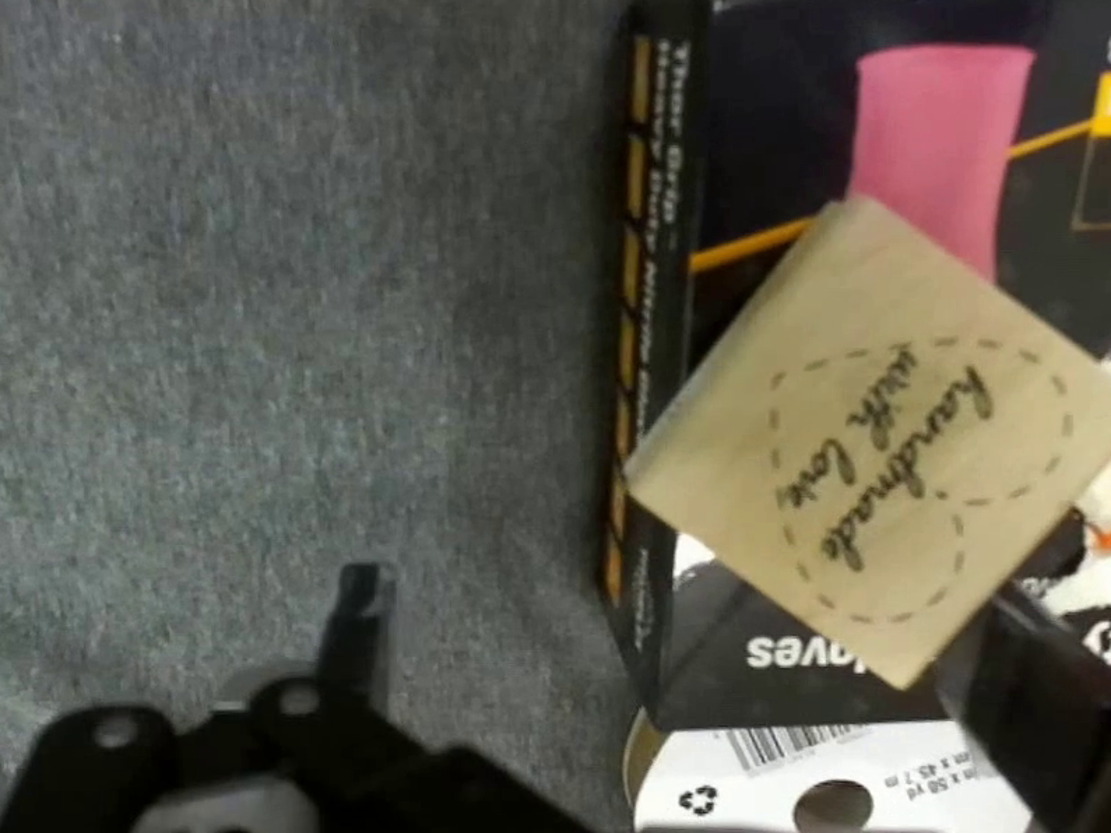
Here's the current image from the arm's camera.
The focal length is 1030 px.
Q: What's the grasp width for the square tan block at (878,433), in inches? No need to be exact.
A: Around 2 in, I'd say.
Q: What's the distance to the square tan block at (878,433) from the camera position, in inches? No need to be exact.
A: Approximately 6 in.
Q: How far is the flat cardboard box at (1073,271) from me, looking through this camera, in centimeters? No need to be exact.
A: Around 16 cm.
